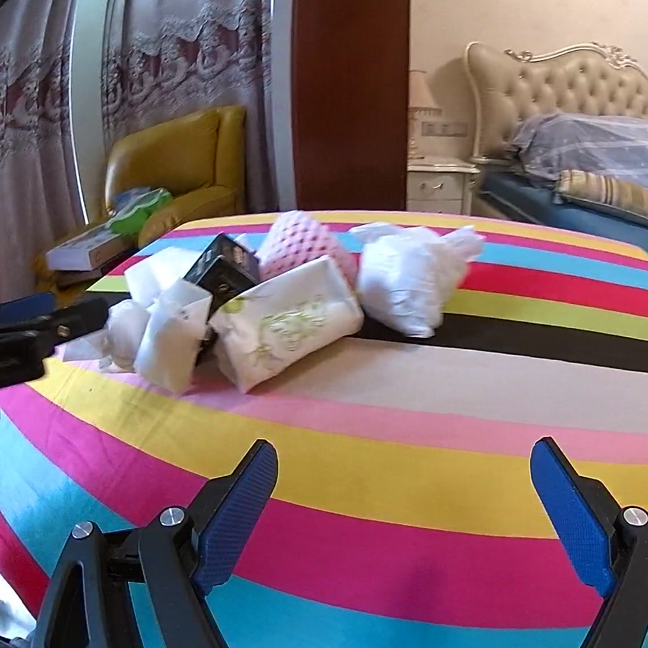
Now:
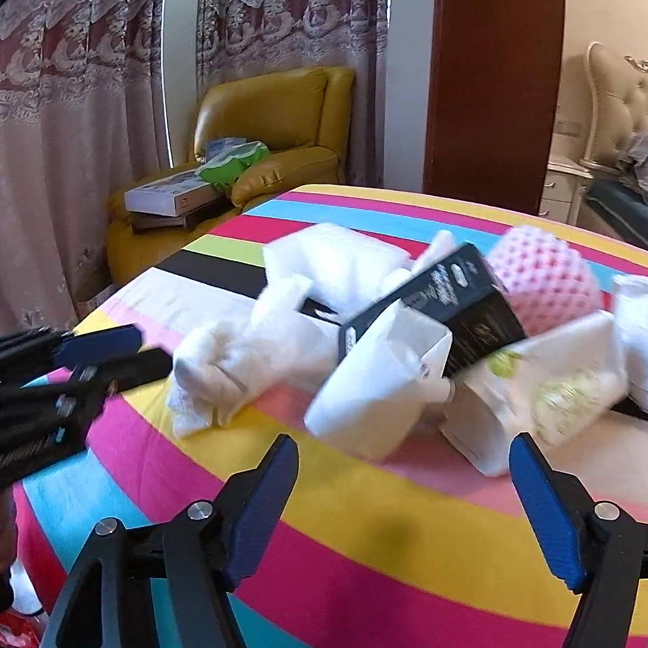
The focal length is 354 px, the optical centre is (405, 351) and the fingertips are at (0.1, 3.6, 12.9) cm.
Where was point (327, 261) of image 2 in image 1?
[165, 274]
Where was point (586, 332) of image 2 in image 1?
[300, 273]
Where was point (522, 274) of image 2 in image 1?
[273, 249]
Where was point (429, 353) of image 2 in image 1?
[190, 305]
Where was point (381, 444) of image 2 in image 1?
[177, 378]
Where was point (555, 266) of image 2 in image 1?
[295, 235]
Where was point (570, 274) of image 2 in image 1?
[306, 237]
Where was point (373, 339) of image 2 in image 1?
[159, 303]
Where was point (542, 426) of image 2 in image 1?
[269, 345]
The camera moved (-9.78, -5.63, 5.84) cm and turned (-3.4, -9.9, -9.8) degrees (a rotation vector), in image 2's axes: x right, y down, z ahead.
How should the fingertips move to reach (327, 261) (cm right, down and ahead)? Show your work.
Same point in image 1: (165, 274)
Lens distortion: too large to triangulate
Depth by eye ≈ 21.3 cm
Right of the camera ≈ -4.9 cm
Down from the camera ≈ -5.6 cm
Offset = (right, down, depth) - fingertips = (-4.9, -5.6, 21.3) - (0.1, 3.6, 12.9) = (-5.0, -9.2, 8.4) cm
Between the fingers? no
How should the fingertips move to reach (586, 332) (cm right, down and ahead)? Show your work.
Same point in image 1: (300, 273)
Lens distortion: too large to triangulate
Depth by eye ≈ 13.8 cm
Right of the camera ≈ 7.8 cm
Down from the camera ≈ -0.8 cm
Offset = (right, down, depth) - fingertips = (7.8, -0.8, 13.8) - (0.1, 3.6, 12.9) = (7.7, -4.4, 0.9) cm
Between the fingers? no
